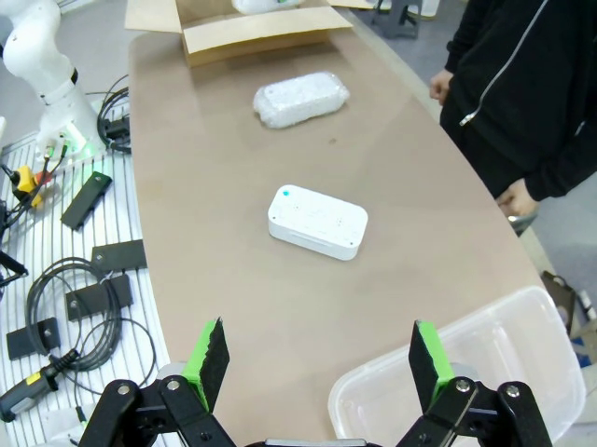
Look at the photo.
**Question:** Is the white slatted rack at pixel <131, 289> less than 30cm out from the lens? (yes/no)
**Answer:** no

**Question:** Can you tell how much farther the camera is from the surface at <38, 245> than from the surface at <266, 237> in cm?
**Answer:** 11.8

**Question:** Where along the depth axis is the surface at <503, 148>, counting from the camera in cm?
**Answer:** 62.7

